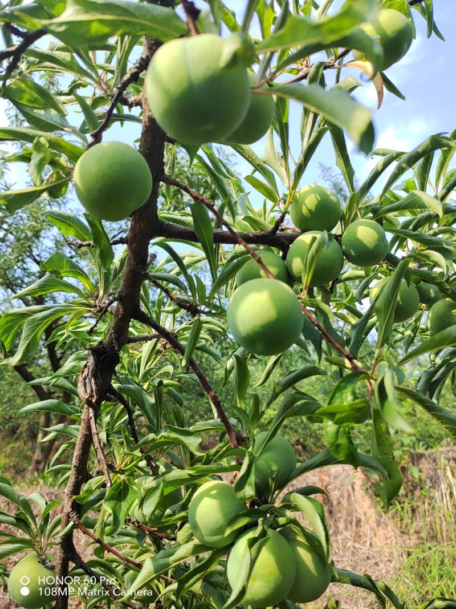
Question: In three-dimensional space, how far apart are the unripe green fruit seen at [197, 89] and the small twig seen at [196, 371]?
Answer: 244 mm

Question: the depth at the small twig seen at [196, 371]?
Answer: 473 mm

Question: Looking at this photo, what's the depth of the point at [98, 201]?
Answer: 335 mm

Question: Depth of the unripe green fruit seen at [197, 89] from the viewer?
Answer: 277 mm

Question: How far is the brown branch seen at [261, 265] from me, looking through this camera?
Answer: 349 mm

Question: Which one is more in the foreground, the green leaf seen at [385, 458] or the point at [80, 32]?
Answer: the point at [80, 32]

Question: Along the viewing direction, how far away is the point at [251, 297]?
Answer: 341 mm

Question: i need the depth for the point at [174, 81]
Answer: 280 mm

